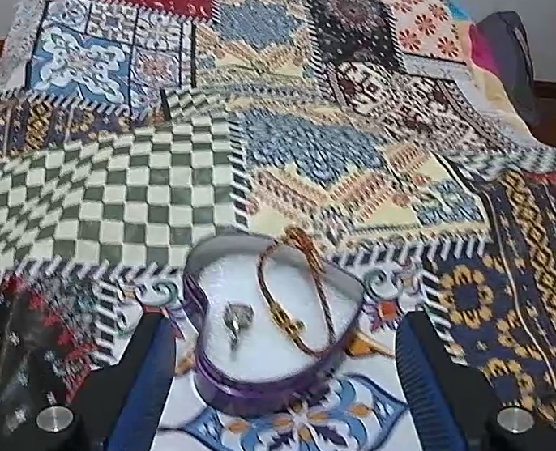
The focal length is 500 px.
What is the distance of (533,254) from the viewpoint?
1.092ft

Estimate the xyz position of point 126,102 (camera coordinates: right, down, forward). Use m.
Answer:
(-0.177, -0.141, 0.547)

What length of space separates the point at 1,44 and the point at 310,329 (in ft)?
2.837

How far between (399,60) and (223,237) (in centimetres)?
54.2

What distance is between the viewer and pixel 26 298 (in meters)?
0.266

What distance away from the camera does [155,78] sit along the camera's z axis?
597mm

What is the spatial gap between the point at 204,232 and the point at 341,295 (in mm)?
103

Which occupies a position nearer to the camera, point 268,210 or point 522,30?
point 268,210

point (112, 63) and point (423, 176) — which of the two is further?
point (112, 63)

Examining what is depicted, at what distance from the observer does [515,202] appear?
358mm

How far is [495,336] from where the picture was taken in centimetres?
29.8

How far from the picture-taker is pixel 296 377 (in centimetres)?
22.8

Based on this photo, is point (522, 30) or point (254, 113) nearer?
point (254, 113)

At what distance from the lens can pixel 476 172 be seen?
0.398 meters

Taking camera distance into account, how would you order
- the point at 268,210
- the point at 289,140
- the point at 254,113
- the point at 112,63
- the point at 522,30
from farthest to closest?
the point at 522,30, the point at 112,63, the point at 254,113, the point at 289,140, the point at 268,210

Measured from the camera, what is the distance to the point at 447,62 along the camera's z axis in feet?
2.442

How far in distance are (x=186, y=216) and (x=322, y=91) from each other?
0.372m

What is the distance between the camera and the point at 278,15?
2.292ft

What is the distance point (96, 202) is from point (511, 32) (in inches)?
61.85

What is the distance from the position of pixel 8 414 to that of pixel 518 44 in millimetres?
1690

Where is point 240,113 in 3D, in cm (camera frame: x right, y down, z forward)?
(-3.1, -9.3, 40.6)

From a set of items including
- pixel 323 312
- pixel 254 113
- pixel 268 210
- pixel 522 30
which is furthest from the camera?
pixel 522 30

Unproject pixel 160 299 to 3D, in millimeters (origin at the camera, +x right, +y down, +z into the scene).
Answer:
(-69, 43, 283)
